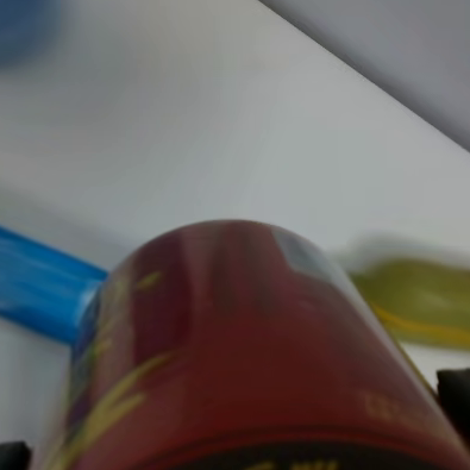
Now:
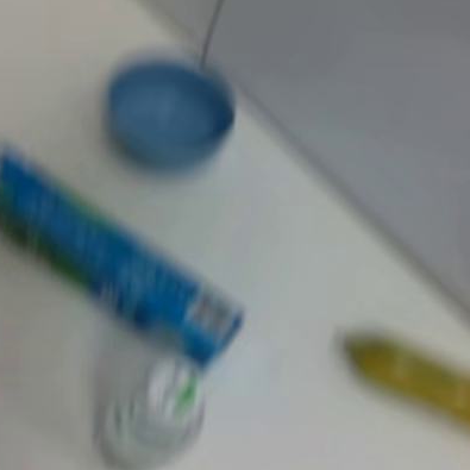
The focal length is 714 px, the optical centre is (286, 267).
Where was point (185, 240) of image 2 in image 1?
[118, 186]
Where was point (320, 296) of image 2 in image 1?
[334, 222]
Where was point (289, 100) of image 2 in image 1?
out of view
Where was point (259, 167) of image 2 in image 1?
[216, 35]
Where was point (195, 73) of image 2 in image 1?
out of view
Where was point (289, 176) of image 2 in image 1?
[265, 38]
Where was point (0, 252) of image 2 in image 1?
out of view
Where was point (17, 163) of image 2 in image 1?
out of view
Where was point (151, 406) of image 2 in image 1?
out of view
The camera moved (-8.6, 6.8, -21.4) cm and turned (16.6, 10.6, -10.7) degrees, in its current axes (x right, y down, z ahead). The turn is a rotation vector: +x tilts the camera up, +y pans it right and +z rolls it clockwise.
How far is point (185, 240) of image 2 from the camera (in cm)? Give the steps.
Same point in image 1: (118, 186)
Lens distortion: small
Without the rotation = (118, 186) rotated by (-16.6, -10.6, 10.7) degrees = (-31, 350)
Shift in x = -31 - 185 = -216 px
Pixels from centre = -31 - 286 = -317 px
Depth = (focal length * move right - pixels from centre * move ahead) / shift = (714 * (-8.6) - (-317) * (-21.4)) / (-216) = (-6140.4 - 6783.8) / (-216) = -12924.2 / (-216) = 59.8 cm
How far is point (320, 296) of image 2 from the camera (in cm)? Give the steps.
Same point in image 1: (334, 222)
Lens distortion: small
Without the rotation = (334, 222) rotated by (-16.6, -10.6, 10.7) degrees = (189, 429)
Shift in y = 429 - 296 = 133 px
Pixels from centre = 429 - 267 = 162 px
Depth = (focal length * move down - pixels from centre * move ahead) / shift = (714 * 6.8 - 162 * (-21.4)) / 133 = (4855.2 - (-3466.8)) / 133 = 8322 / 133 = 62.6 cm
